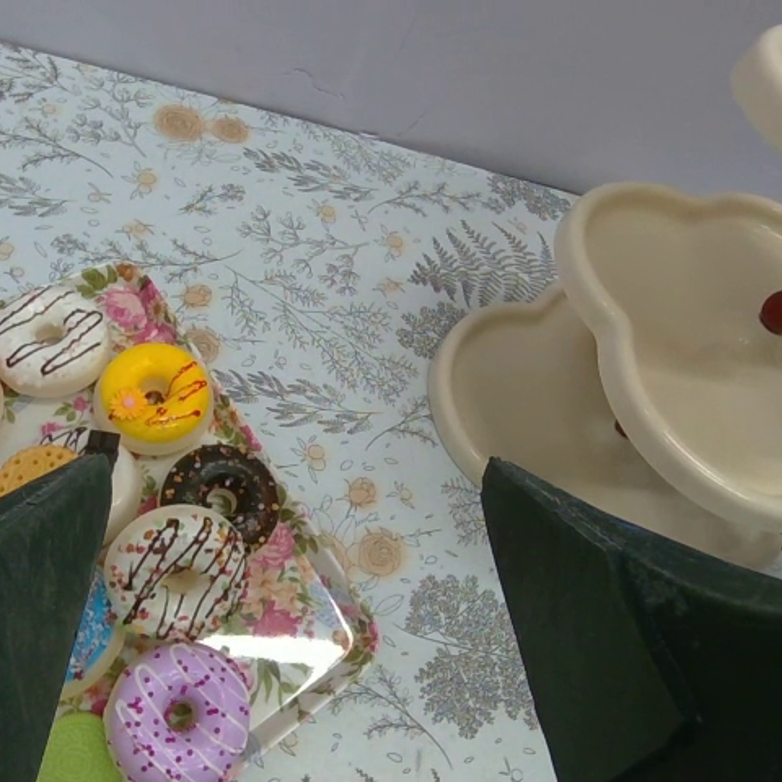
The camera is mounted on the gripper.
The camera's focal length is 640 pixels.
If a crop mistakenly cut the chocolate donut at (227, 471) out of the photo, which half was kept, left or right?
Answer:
right
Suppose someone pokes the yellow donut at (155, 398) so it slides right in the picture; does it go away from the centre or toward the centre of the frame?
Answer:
toward the centre
